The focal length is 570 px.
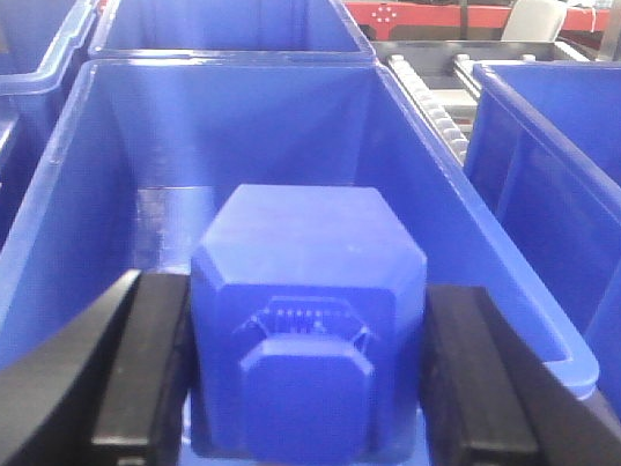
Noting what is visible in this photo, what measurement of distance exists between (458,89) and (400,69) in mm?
166

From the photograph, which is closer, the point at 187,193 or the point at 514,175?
the point at 514,175

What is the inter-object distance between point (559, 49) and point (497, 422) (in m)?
1.234

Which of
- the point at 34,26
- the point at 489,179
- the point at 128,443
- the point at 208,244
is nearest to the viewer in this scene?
the point at 128,443

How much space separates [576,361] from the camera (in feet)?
1.092

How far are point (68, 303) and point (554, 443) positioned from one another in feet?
1.424

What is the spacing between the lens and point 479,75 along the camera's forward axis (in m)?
0.673

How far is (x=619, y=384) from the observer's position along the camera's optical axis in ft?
1.602

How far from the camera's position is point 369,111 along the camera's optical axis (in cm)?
68.2

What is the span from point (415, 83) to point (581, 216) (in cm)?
54.0

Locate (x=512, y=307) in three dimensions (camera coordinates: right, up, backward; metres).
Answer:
(0.135, -0.049, -0.394)

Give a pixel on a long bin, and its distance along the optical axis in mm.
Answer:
[479, 234], 433 mm

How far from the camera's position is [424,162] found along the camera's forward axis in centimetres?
52.8

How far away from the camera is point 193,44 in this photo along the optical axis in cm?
101.6

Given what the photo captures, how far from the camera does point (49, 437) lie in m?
0.067

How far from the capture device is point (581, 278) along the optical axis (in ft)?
1.743

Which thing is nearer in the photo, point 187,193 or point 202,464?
point 202,464

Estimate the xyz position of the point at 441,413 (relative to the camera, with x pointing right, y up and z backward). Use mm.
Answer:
(20, -27, -90)
